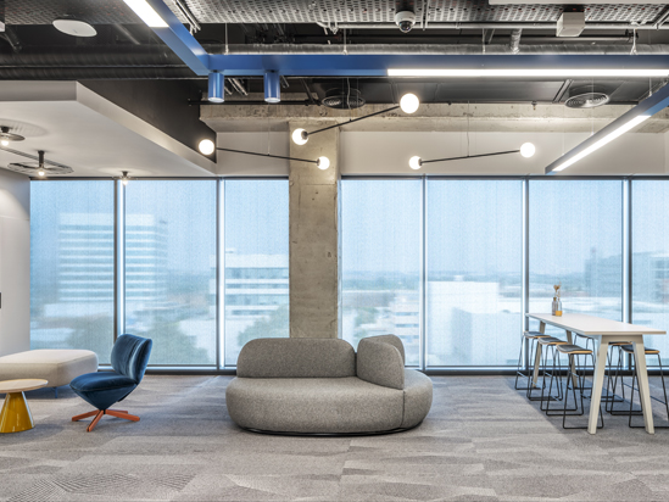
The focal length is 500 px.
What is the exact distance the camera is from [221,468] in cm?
368

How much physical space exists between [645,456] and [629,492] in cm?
84

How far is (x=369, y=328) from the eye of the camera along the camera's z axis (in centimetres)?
724

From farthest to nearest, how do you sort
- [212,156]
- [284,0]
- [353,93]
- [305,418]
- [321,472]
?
[212,156] > [353,93] > [305,418] > [321,472] > [284,0]

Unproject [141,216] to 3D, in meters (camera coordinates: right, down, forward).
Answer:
(-2.86, -0.52, 7.32)

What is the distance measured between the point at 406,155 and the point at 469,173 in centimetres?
95

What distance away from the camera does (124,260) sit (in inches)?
287

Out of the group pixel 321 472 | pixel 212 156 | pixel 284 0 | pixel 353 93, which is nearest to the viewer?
pixel 284 0

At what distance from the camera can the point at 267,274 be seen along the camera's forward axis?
7262mm

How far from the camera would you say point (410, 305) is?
285 inches

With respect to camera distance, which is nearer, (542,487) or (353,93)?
(542,487)

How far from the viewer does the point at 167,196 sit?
7.34m

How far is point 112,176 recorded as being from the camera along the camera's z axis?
7195 millimetres

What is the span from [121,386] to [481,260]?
5040 mm

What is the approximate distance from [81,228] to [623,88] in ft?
23.9

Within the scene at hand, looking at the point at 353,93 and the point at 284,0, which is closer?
the point at 284,0

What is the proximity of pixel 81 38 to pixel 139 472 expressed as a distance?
11.8 feet

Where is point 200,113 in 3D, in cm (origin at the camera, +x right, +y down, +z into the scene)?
(-182, -187, 671)

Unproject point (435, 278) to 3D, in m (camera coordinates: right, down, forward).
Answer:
(1.47, 0.40, 7.24)

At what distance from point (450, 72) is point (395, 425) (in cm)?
298

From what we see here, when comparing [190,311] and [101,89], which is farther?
[190,311]

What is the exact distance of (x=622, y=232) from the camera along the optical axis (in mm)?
7236

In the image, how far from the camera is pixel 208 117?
22.0ft
